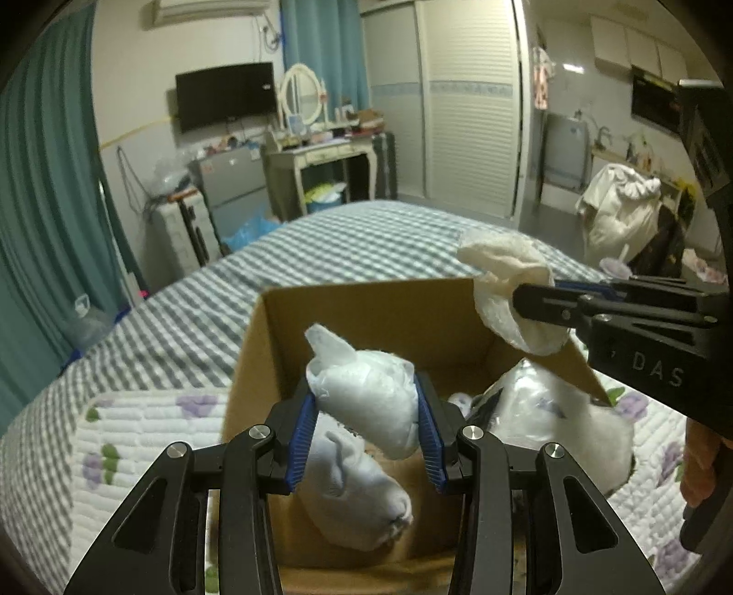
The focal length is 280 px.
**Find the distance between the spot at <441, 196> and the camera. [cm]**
223.9

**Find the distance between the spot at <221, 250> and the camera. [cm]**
147.2

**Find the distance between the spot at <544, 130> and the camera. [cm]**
204.5

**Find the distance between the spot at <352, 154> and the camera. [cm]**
186.4

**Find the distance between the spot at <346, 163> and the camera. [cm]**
218.0

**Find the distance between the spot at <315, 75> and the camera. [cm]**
164.5

